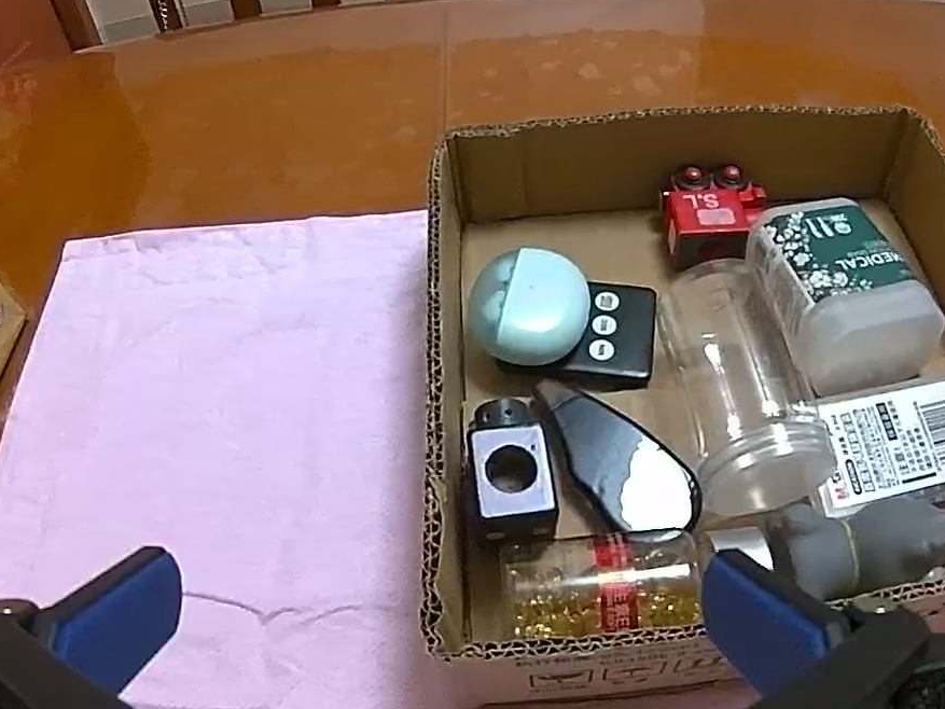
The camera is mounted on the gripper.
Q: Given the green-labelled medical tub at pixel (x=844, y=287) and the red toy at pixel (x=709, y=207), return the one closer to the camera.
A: the green-labelled medical tub
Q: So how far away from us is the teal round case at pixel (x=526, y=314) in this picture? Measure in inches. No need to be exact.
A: 13 in
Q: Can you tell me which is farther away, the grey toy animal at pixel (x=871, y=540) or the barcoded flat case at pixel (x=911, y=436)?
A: the barcoded flat case
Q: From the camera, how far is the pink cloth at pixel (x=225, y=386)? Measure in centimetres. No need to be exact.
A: 38 cm
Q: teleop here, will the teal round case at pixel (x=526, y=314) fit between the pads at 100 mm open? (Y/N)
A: Y
